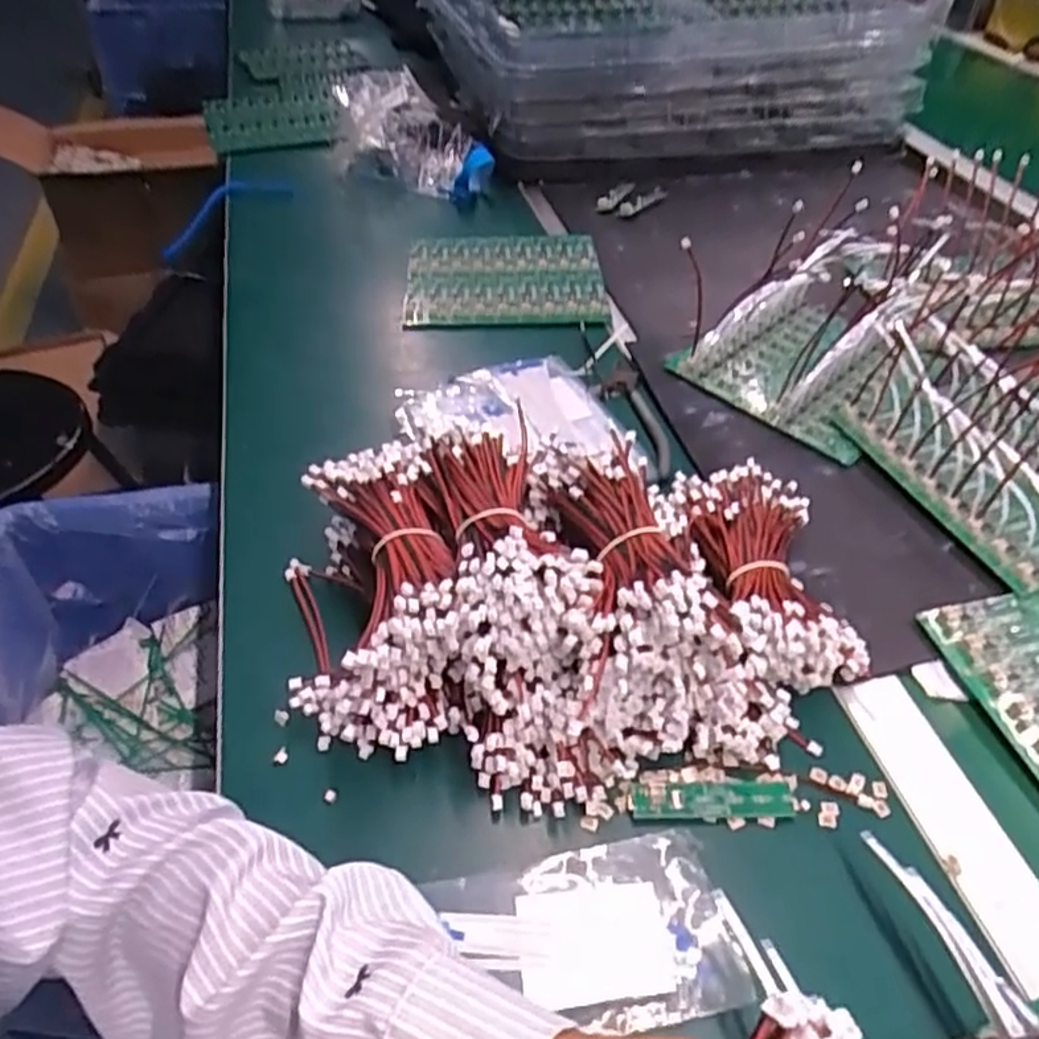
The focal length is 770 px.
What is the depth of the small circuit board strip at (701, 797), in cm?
40.9
